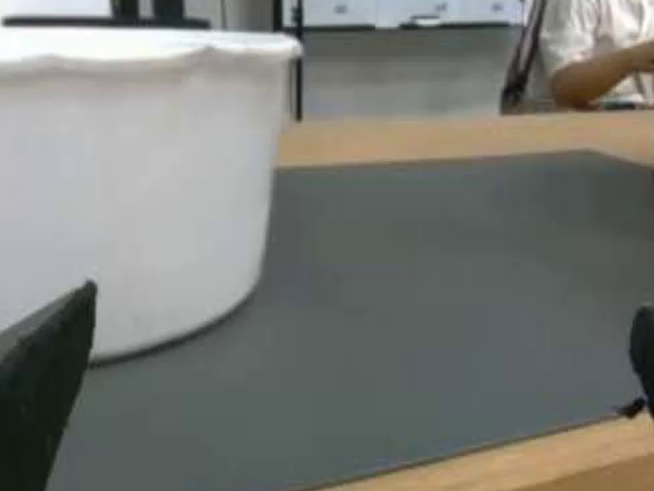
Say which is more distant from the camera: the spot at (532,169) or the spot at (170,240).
spot at (532,169)

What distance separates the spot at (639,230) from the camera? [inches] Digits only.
18.7

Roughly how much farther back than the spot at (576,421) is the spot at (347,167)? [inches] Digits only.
14.2

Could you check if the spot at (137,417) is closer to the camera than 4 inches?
no

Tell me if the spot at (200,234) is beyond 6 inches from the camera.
yes

